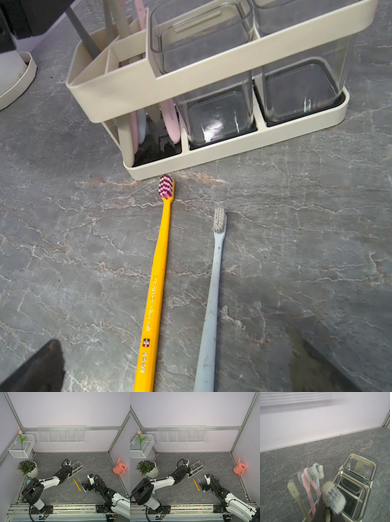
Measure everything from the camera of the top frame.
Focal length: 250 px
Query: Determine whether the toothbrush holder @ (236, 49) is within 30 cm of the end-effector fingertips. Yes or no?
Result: yes
